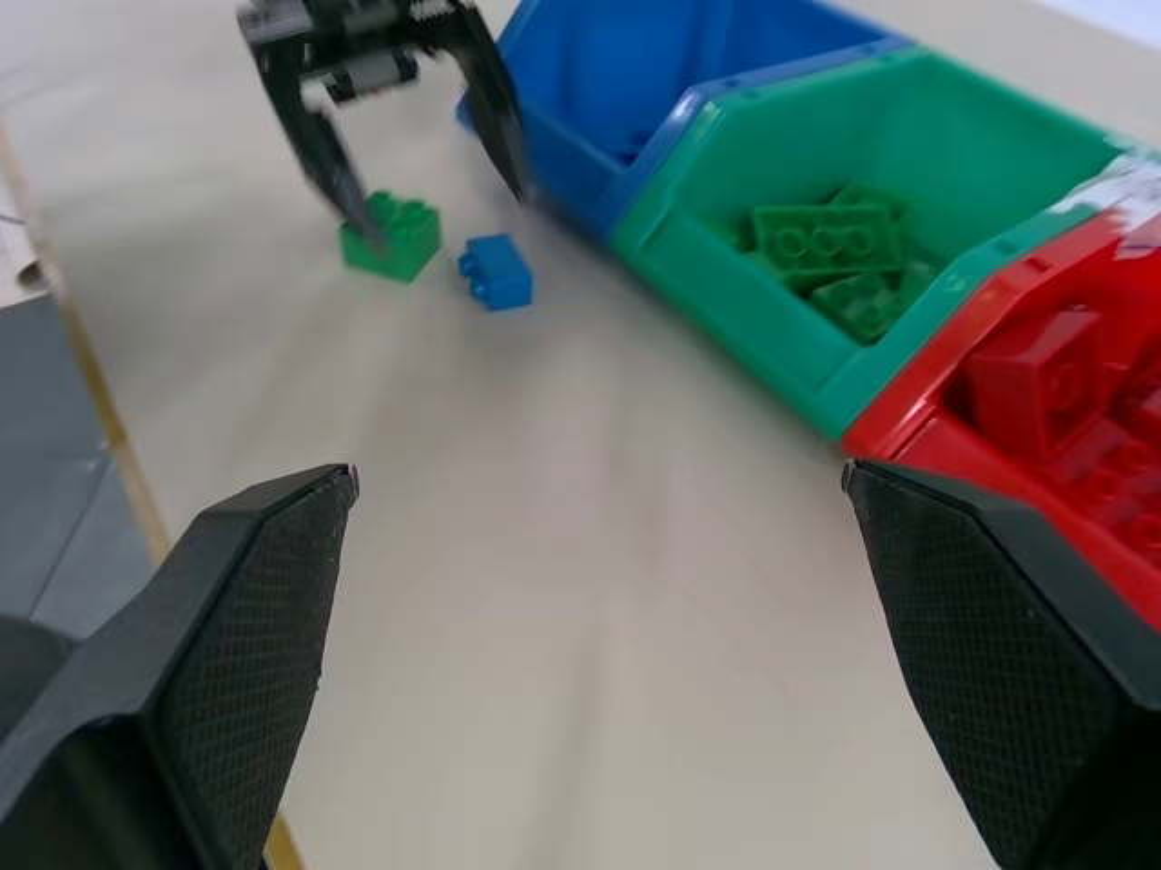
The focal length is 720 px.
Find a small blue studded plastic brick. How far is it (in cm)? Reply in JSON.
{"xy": [497, 272], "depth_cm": 28.9}
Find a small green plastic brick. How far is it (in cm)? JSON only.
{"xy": [409, 225], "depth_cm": 29.6}
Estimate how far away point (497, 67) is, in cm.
27.4
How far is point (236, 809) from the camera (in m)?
0.06
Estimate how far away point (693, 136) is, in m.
0.27
